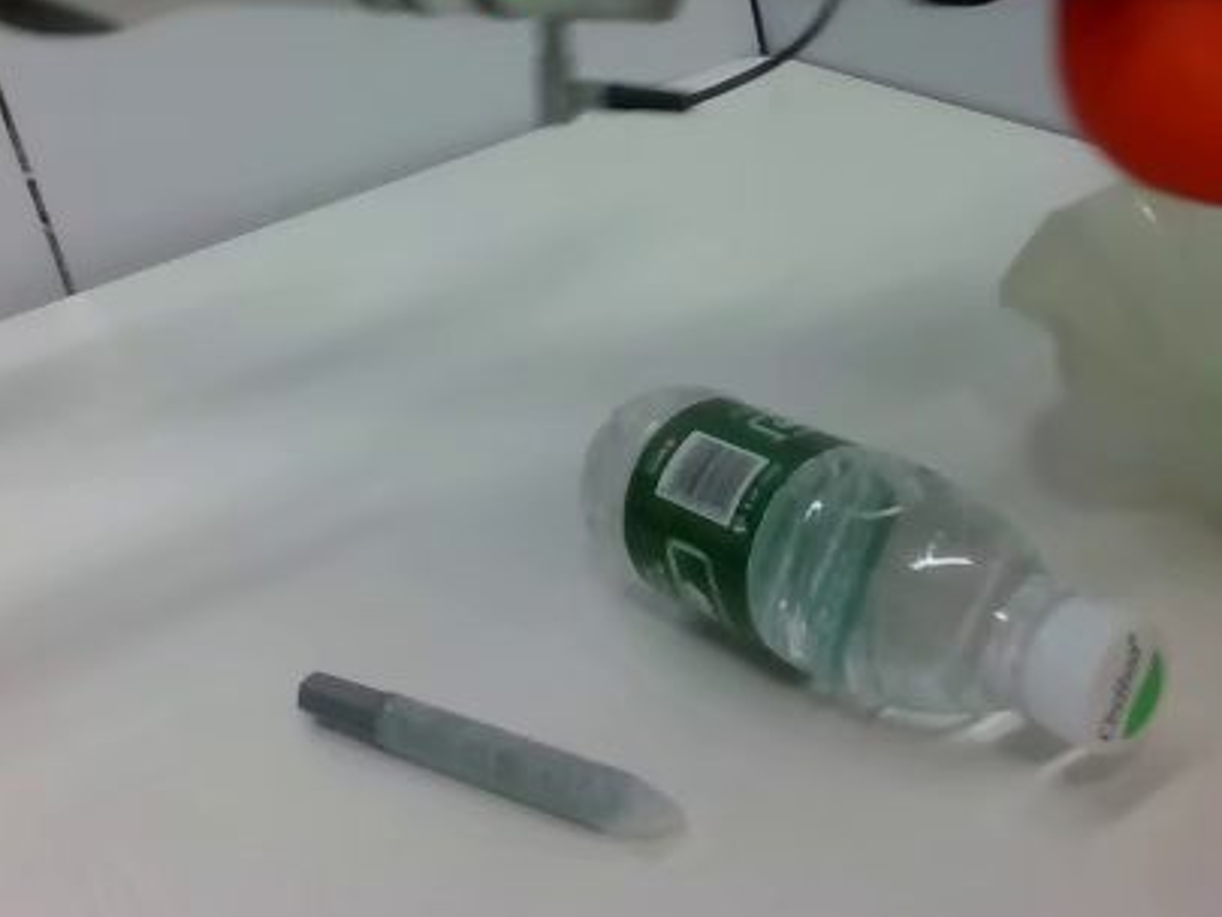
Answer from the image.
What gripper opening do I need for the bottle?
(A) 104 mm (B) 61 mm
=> B
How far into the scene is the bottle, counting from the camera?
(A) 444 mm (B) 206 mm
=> A
